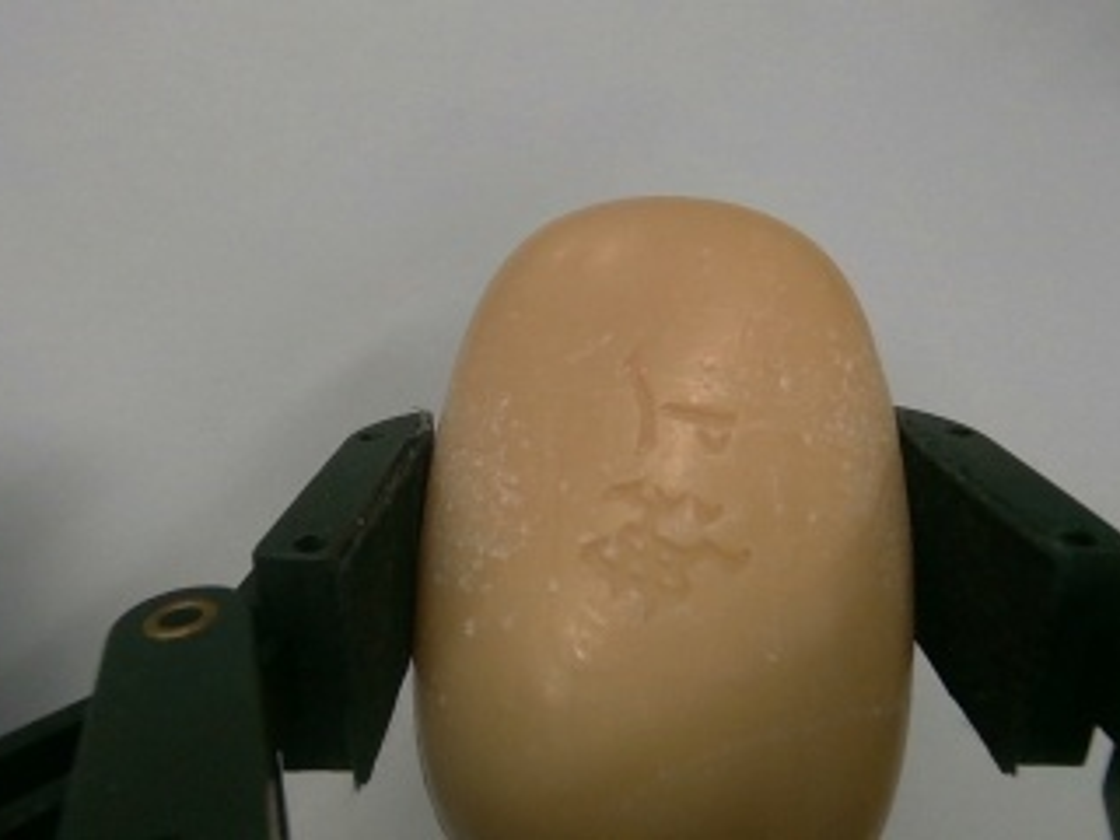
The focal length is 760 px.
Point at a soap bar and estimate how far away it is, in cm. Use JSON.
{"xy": [663, 649], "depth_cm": 7.0}
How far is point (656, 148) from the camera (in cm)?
21.5
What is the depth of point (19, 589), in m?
0.164
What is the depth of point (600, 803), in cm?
6.8
